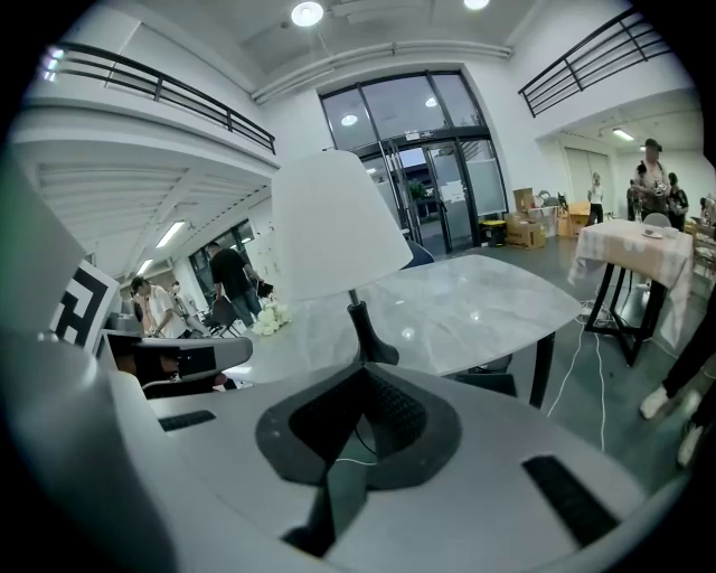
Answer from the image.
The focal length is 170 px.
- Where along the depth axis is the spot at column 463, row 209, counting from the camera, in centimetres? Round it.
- Its depth is about 323 cm.
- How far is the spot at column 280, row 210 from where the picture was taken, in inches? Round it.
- Roughly 8 in from the viewpoint.
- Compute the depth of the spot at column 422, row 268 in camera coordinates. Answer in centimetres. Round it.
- Estimated at 83 cm.
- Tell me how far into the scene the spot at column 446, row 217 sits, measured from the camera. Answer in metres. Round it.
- Approximately 3.33 m.
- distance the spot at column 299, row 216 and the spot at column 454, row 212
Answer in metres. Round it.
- The distance is about 3.99 m.
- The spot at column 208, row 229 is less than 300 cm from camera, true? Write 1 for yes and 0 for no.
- 0
